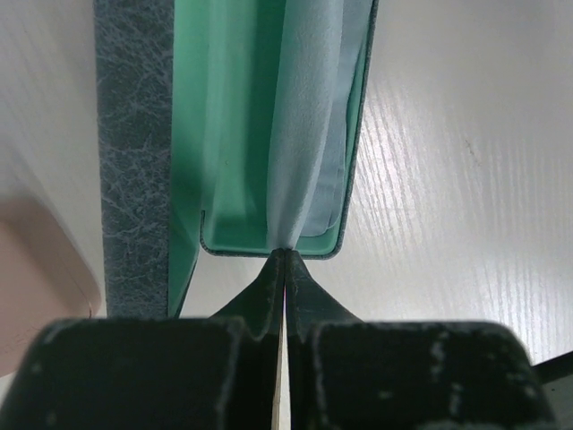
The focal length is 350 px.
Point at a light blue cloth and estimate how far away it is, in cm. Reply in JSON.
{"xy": [325, 30], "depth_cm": 13.4}
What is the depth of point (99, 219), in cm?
16.3
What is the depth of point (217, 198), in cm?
15.8
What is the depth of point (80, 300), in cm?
15.3
